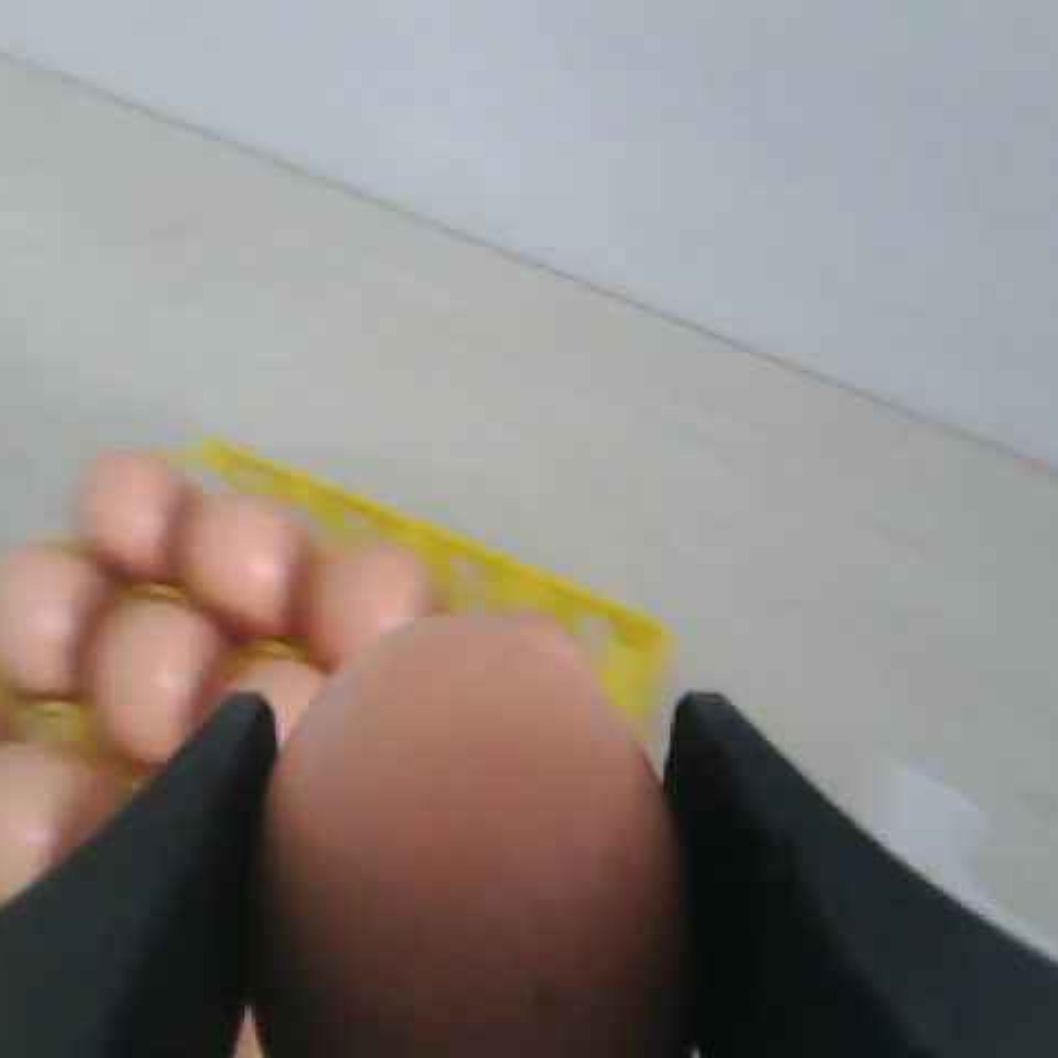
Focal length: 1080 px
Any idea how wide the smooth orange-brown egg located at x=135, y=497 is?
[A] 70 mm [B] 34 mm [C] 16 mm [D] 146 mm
[B] 34 mm

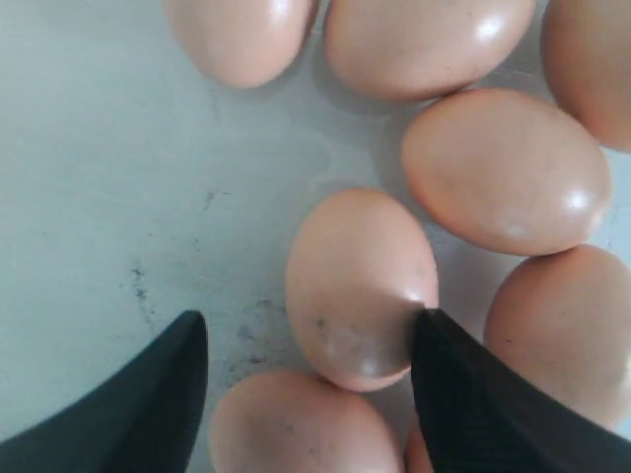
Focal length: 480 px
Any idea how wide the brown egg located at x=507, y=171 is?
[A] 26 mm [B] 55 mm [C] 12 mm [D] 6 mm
[B] 55 mm

